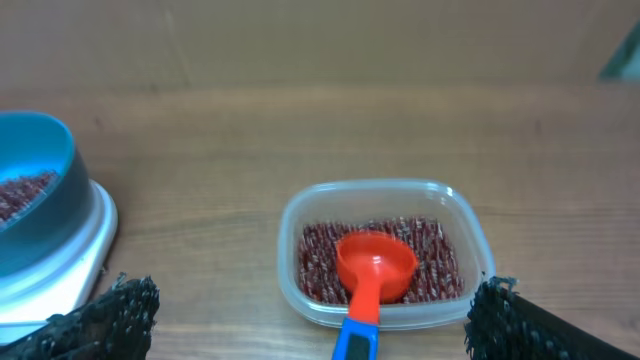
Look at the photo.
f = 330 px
Operator: Depth to point (x=184, y=203), please.
[1] 25 centimetres [2] 37 centimetres
Robot: [2] 37 centimetres
Operator: Depth to point (x=377, y=109), please.
[1] 48 centimetres [2] 29 centimetres
Robot: [1] 48 centimetres
Operator: Depth to point (x=301, y=44), please.
[1] 48 centimetres [2] 22 centimetres [3] 10 centimetres
Robot: [1] 48 centimetres
Operator: Depth to point (x=392, y=139), please.
[1] 44 centimetres [2] 28 centimetres
Robot: [1] 44 centimetres
Operator: Depth to point (x=381, y=331), please.
[1] 11 centimetres [2] 42 centimetres [3] 18 centimetres [4] 27 centimetres
Robot: [4] 27 centimetres
Operator: Depth to point (x=289, y=340), please.
[1] 27 centimetres [2] 14 centimetres
Robot: [1] 27 centimetres
Operator: What's the range from the camera to point (x=159, y=28)?
[1] 209 centimetres [2] 98 centimetres [3] 21 centimetres [4] 46 centimetres
Robot: [4] 46 centimetres
